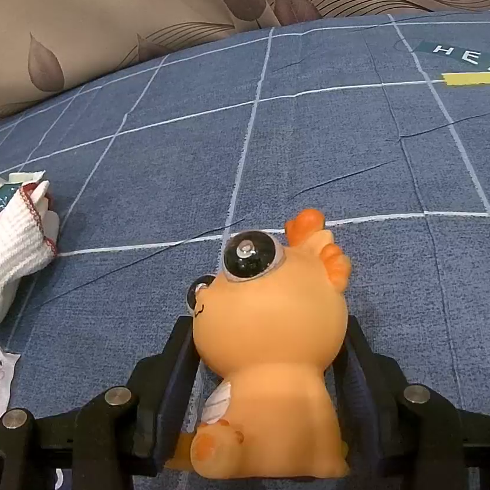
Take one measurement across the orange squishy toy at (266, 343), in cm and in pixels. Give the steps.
Actual size ≈ 4.1 cm
Endpoints: (194, 343), (344, 345)
Apparent size = √((344 - 194)² + (345 - 343)²) = 150 px
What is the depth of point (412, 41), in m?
0.256
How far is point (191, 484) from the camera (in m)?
0.097
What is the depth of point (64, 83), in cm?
38.7
